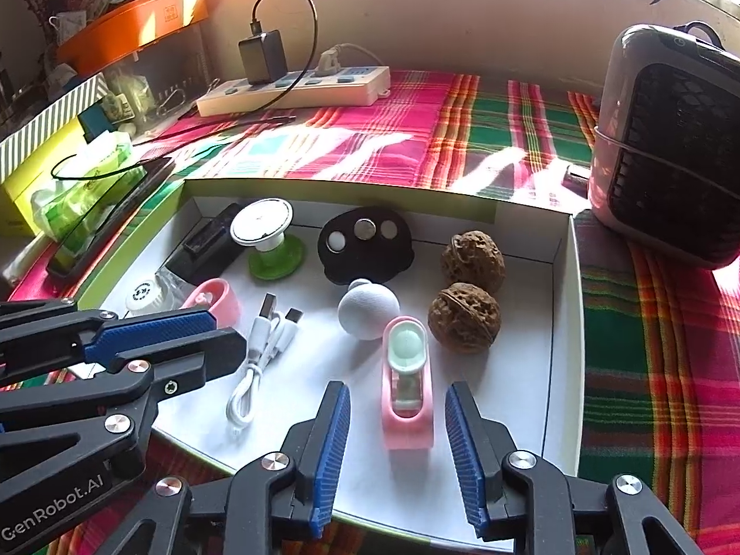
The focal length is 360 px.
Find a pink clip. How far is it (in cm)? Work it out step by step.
Pixel: (408, 380)
Edges: (404, 315), (408, 449)
Size in pixels = sqrt((408 - 404)^2 + (449 - 315)^2) = 134 px
True size ≈ 5.0 cm
Depth = focal length * true size / size in pixels = 360 * 5.0 / 134 = 13.4 cm
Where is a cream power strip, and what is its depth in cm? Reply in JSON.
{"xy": [355, 86], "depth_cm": 31.9}
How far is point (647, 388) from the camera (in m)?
0.133
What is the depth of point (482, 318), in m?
0.137
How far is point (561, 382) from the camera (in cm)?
12.1
